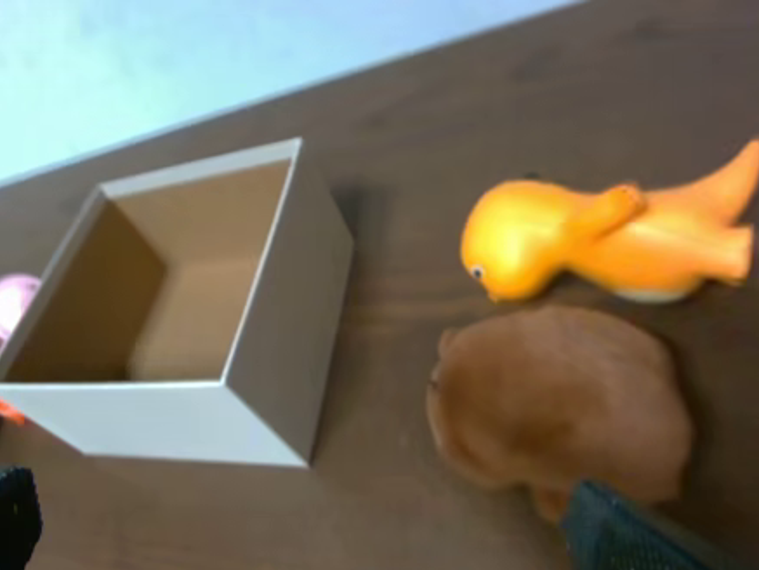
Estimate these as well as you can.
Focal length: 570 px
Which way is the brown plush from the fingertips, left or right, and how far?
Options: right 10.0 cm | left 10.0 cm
right 10.0 cm
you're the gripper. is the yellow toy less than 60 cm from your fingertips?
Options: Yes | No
Yes
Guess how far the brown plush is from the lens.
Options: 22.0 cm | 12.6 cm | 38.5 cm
22.0 cm
